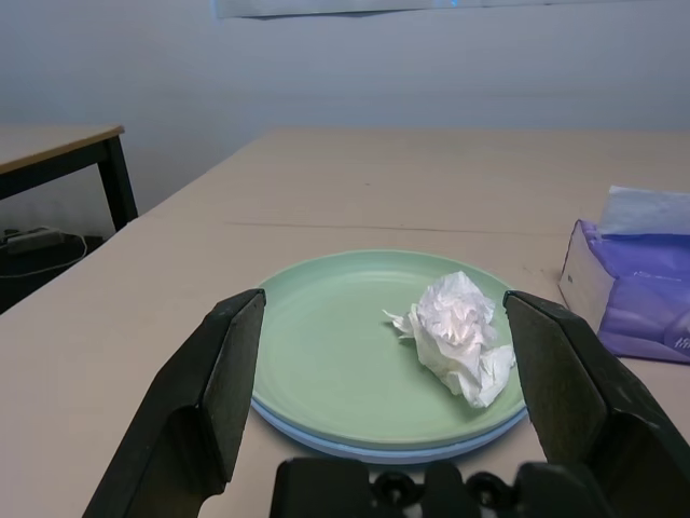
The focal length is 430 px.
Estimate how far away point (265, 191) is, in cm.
60.0
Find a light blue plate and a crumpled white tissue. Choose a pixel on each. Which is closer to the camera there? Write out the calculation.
Light blue plate: at (334, 447), depth ≈ 19.3 cm
Crumpled white tissue: at (459, 336), depth ≈ 21.4 cm
Compare the depths: 19.3 < 21.4
Closer to the camera: light blue plate
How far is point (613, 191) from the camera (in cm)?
26.0
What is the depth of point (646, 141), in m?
0.841
